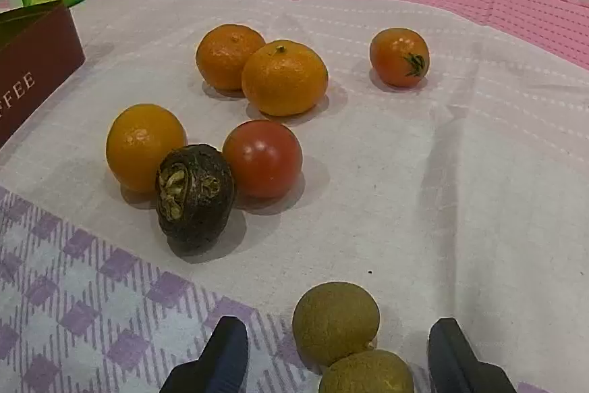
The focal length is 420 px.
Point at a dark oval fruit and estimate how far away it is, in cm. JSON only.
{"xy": [197, 190], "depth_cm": 12.9}
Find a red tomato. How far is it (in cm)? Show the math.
Pixel: (260, 150)
Opposite edges: (249, 121), (281, 196)
Span in pixels = √((281 - 249)² + (196 - 121)²) = 82 px
Physical span ≈ 3.0 cm
Depth = focal length × physical span / span in pixels = 420 × 3.0 / 82 = 15.4 cm
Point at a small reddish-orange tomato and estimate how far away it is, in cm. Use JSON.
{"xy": [399, 56], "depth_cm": 19.5}
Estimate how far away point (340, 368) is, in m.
0.102
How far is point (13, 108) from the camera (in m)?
0.195
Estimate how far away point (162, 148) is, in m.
0.148
